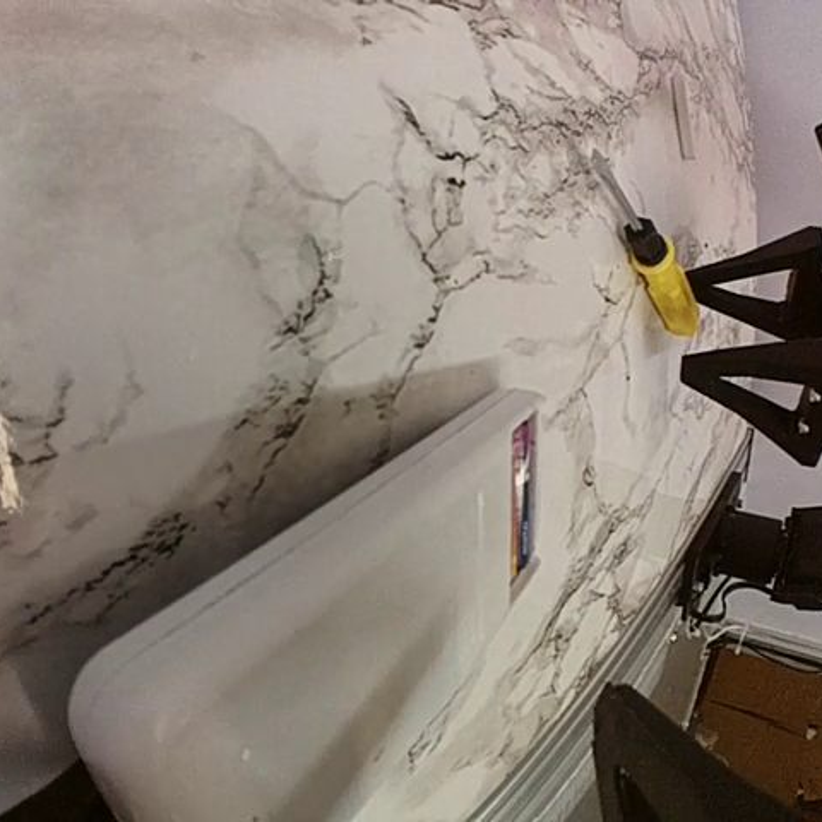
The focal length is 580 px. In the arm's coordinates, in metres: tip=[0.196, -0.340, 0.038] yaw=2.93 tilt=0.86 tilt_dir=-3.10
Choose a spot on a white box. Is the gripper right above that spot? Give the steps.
White box: at (345, 636)
Where the gripper would land: (381, 717)
Error right in the picture: about -0.009 m
Error up in the picture: about 0.024 m
Picture right, in the arm's axes = (cos(yaw), sin(yaw)) = (cos(2.93), sin(2.93)) = (-0.978, 0.210)
Picture up, in the arm's axes = (-sin(yaw), cos(yaw)) = (-0.210, -0.978)
Move = error right * picture right + error up * picture up = -0.009 * (-0.978, 0.210) + 0.024 * (-0.210, -0.978) = (0.004, -0.025) m
New position = tip + move = (0.196, -0.340) + (0.004, -0.025) = (0.200, -0.365) m
Distance to move = sqrt(0.004^2 + (-0.025)^2) = 0.025 m
Lined up (within 0.02 m)? 0.025 >= 0.02, so no
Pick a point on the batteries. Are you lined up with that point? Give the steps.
Batteries: at (523, 494)
Where the gripper would land: (381, 717)
Error right in the picture: about 0.063 m
Error up in the picture: about 0.023 m
Picture right, in the arm's axes = (cos(yaw), sin(yaw)) = (cos(2.93), sin(2.93)) = (-0.978, 0.210)
Picture up, in the arm's axes = (-sin(yaw), cos(yaw)) = (-0.210, -0.978)
Move = error right * picture right + error up * picture up = 0.063 * (-0.978, 0.210) + 0.023 * (-0.210, -0.978) = (-0.066, -0.009) m
New position = tip + move = (0.196, -0.340) + (-0.066, -0.009) = (0.130, -0.349) m
Distance to move = sqrt((-0.066)^2 + (-0.009)^2) = 0.067 m
Lined up (within 0.02 m)? 0.067 >= 0.02, so no
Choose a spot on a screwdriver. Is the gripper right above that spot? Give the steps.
Screwdriver: at (663, 285)
Where the gripper would land: (381, 717)
Error right in the picture: about 0.198 m
Error up in the picture: about 0.077 m
Picture right, in the arm's axes = (cos(yaw), sin(yaw)) = (cos(2.93), sin(2.93)) = (-0.978, 0.210)
Picture up, in the arm's axes = (-sin(yaw), cos(yaw)) = (-0.210, -0.978)
Move = error right * picture right + error up * picture up = 0.198 * (-0.978, 0.210) + 0.077 * (-0.210, -0.978) = (-0.210, -0.034) m
New position = tip + move = (0.196, -0.340) + (-0.210, -0.034) = (-0.014, -0.374) m
Distance to move = sqrt((-0.210)^2 + (-0.034)^2) = 0.213 m
Lined up (within 0.02 m)? 0.213 >= 0.02, so no
